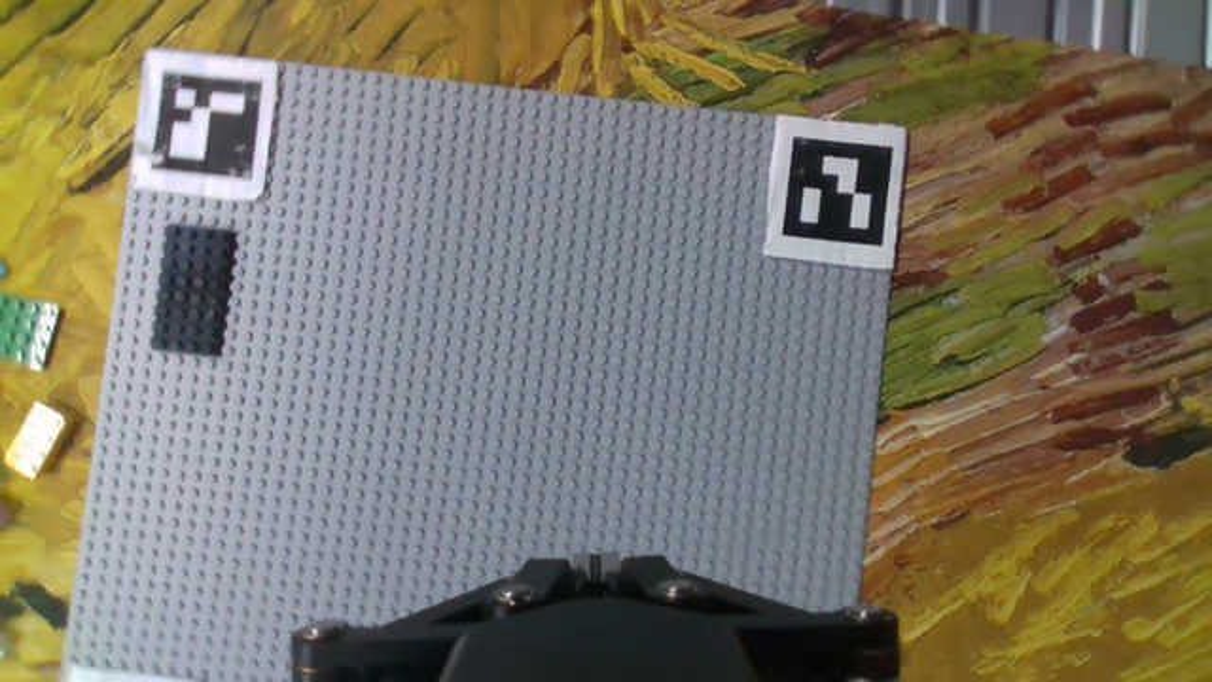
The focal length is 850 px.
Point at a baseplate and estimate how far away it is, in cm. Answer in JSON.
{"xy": [533, 376], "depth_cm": 42.3}
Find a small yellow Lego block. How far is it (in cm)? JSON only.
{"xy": [44, 429], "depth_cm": 41.6}
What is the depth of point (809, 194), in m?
0.425
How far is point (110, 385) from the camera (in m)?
0.422
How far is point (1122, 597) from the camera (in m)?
0.418
